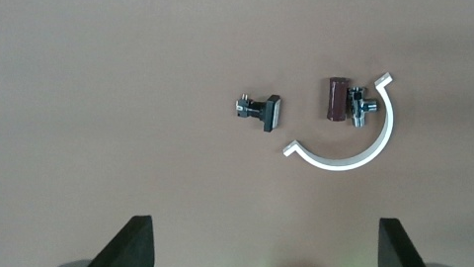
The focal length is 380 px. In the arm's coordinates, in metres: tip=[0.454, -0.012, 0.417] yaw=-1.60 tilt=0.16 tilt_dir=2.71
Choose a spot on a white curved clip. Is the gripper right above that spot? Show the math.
White curved clip: pixel (351, 163)
Going straight down, the gripper lands at: (300, 68)
Error right in the picture ~ 0.076 m
Error up in the picture ~ -0.148 m
Picture right, in the arm's axes = (cos(yaw), sin(yaw)) = (cos(-1.60), sin(-1.60)) = (-0.029, -1.000)
Picture up, in the arm's axes = (-sin(yaw), cos(yaw)) = (1.000, -0.029)
Move = error right * picture right + error up * picture up = 0.076 * (-0.029, -1.000) + (-0.148) * (1.000, -0.029) = (-0.150, -0.072) m
Goal = tip + move = (0.454, -0.012) + (-0.150, -0.072) = (0.304, -0.084) m
Length of the move = sqrt((-0.150)**2 + (-0.072)**2) = 0.166 m
Lined up (within 0.02 m)? 0.166 >= 0.02, so no
